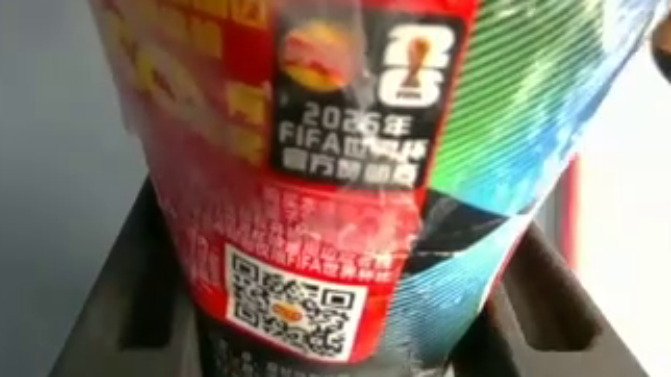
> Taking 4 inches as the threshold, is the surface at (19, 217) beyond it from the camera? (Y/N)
Y.
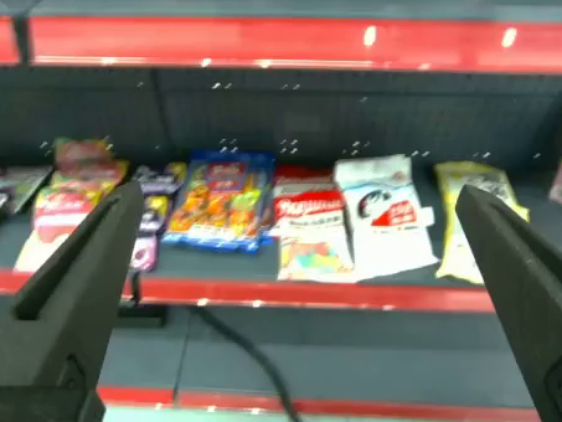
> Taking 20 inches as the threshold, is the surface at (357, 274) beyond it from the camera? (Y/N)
Y.
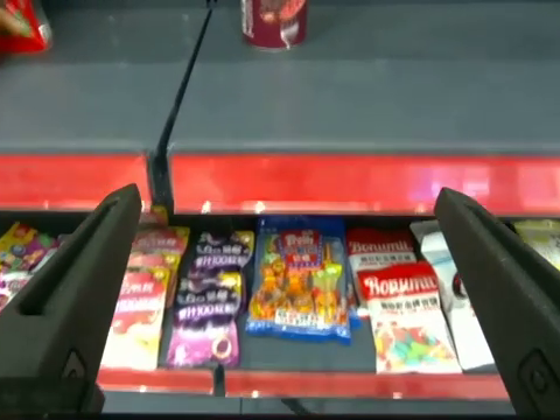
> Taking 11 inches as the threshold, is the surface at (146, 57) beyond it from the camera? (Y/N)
Y.
